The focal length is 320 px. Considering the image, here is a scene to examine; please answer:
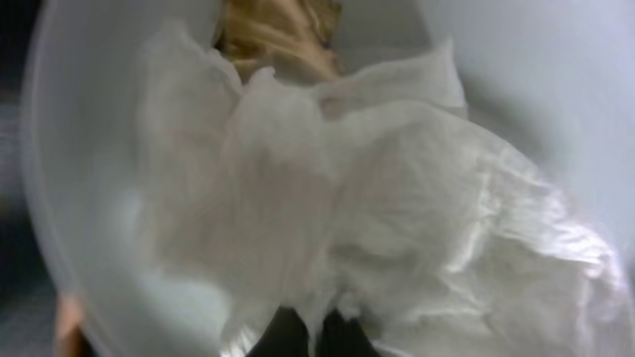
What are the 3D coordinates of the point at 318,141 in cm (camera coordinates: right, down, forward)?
(0.1, -1.1, 9.8)

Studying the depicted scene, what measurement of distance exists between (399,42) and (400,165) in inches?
1.48

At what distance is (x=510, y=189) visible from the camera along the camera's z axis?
0.102 m

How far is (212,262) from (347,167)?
5.9 centimetres

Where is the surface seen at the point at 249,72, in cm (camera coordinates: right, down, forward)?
(-2.0, -3.3, 10.0)

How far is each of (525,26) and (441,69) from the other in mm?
23

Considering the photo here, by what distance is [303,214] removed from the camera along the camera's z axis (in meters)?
0.100

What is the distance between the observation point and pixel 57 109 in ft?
0.307

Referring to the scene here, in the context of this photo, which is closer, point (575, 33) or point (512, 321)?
point (575, 33)

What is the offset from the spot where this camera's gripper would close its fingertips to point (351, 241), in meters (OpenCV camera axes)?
(0.012, -0.015, 0.004)

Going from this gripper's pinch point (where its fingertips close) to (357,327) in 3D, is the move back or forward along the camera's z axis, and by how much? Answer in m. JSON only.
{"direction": "back", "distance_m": 0.030}

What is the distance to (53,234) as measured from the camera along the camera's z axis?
0.325 feet

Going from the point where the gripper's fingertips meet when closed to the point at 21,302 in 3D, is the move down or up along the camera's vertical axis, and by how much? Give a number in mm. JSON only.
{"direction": "down", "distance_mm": 19}

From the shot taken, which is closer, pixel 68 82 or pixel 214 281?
pixel 68 82

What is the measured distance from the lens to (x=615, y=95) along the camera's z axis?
3.34 inches

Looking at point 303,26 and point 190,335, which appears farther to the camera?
point 190,335

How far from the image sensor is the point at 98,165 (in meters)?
0.105

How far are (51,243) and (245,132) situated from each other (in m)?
0.070

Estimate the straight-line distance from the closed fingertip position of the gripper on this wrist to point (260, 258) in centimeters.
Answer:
2.3

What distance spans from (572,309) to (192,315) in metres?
0.132

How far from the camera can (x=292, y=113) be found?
0.099m

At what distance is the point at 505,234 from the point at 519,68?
52 mm

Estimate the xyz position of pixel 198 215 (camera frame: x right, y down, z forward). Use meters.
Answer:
(-0.040, 0.013, 0.111)

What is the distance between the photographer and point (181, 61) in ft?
0.330

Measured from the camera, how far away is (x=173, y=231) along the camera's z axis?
0.114 m
